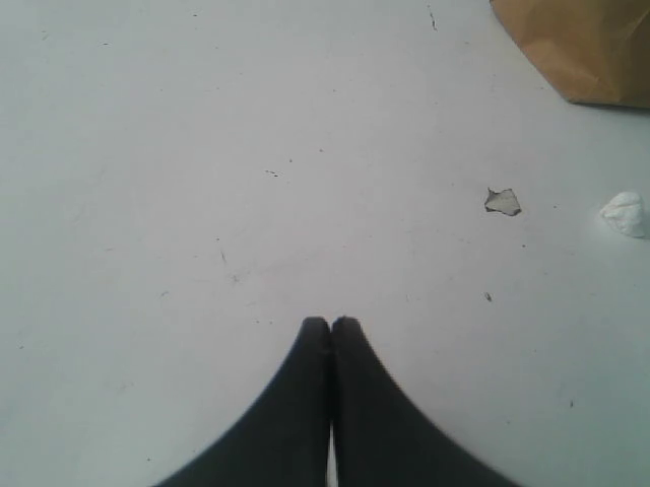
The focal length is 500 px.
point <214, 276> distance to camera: 26.2 cm
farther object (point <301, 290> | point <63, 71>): point <63, 71>
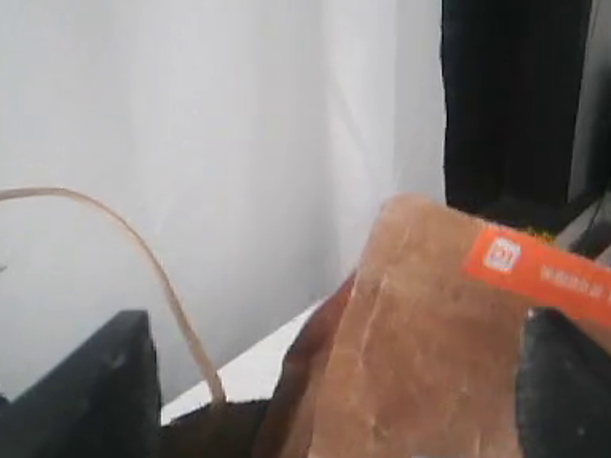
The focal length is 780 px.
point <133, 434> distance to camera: 10.7 cm
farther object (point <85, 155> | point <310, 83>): point <310, 83>
